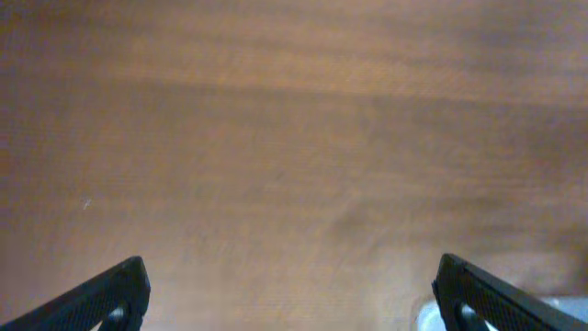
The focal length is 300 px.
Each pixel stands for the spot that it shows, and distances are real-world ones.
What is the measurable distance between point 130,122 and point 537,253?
0.441 metres

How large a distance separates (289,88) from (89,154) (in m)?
0.206

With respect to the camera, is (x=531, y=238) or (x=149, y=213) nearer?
(x=149, y=213)

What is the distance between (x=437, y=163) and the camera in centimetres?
31.0

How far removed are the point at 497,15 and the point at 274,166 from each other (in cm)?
29.5

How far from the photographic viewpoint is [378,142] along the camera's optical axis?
0.307 metres

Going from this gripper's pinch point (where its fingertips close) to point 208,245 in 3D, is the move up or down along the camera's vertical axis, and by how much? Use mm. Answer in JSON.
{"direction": "down", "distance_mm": 43}

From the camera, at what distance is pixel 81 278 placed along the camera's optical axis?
0.280m

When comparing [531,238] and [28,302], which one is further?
[531,238]

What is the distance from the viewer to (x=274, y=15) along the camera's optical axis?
0.306m

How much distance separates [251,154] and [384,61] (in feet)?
0.557

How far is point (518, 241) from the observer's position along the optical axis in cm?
31.3

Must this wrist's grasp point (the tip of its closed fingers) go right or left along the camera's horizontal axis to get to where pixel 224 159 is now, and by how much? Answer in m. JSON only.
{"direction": "left", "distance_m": 0.069}

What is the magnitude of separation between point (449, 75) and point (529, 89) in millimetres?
92

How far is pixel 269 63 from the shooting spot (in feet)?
0.994

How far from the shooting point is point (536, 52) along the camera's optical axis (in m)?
0.324

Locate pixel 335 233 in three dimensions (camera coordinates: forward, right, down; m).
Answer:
(0.299, 0.040, 0.068)

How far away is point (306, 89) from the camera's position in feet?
0.999

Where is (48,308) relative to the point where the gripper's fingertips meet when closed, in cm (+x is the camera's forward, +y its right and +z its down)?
(-3.2, -5.2, -0.3)

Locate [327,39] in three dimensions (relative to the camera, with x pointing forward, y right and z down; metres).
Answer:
(0.308, 0.033, -0.131)

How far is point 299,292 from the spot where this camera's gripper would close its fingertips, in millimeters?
219

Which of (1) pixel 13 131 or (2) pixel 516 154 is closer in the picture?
(1) pixel 13 131

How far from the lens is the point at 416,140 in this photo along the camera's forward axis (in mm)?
310

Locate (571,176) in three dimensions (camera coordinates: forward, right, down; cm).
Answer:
(32.0, 29.9, 1.2)

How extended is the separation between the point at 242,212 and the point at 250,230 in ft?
0.062
